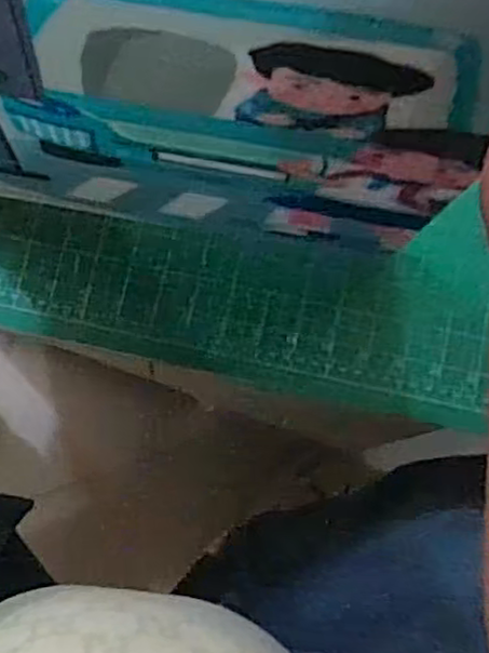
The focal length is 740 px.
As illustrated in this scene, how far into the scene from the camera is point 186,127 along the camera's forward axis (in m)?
0.40

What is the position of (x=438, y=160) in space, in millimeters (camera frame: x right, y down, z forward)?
(92, -79, 389)

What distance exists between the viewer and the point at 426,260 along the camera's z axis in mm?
536

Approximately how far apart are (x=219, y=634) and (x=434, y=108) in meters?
0.27

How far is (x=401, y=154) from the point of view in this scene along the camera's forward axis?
38.9 centimetres

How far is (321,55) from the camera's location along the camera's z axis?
1.048 ft

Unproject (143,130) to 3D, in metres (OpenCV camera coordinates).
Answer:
(-0.056, -0.103, 0.399)

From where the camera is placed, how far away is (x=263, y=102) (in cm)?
35.6

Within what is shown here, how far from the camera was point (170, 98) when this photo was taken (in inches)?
14.36

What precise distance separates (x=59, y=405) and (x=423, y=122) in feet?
2.71

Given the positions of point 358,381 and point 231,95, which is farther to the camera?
point 358,381

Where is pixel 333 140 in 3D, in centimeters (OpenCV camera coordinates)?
(4.1, -9.1, 38.8)

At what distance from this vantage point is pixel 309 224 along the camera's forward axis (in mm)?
499

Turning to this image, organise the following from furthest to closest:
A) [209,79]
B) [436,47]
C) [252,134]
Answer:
[252,134] → [209,79] → [436,47]

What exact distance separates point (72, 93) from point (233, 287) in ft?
0.66

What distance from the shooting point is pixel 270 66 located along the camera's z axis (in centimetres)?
32.9

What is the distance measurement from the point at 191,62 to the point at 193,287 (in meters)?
0.23

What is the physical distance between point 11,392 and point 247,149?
770mm

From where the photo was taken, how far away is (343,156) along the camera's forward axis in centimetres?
40.0

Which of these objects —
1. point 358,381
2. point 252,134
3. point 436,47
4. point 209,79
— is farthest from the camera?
point 358,381

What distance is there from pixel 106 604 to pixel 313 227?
27.0cm
